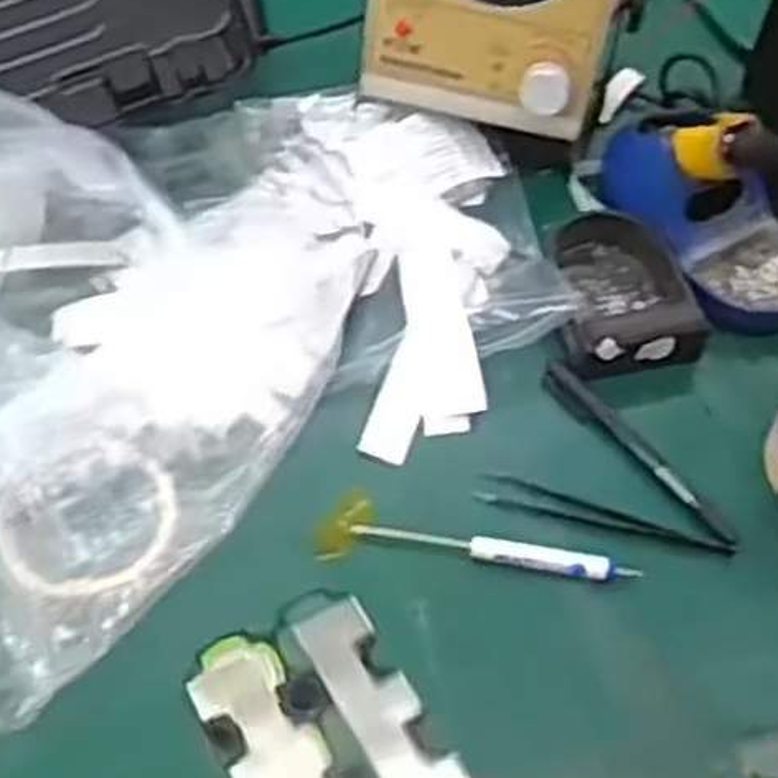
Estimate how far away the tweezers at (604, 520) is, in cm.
63.0
